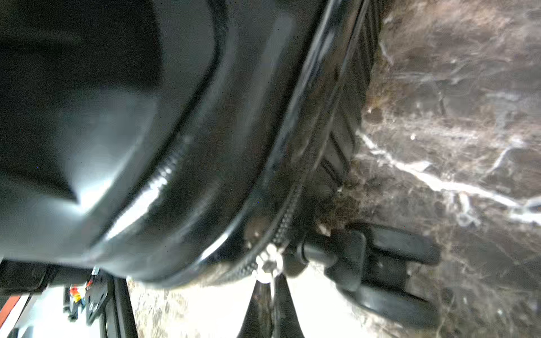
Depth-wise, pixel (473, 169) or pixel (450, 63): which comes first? Pixel (473, 169)
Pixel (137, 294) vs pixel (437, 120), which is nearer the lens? Pixel (437, 120)
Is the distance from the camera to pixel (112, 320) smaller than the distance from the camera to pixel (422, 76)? No
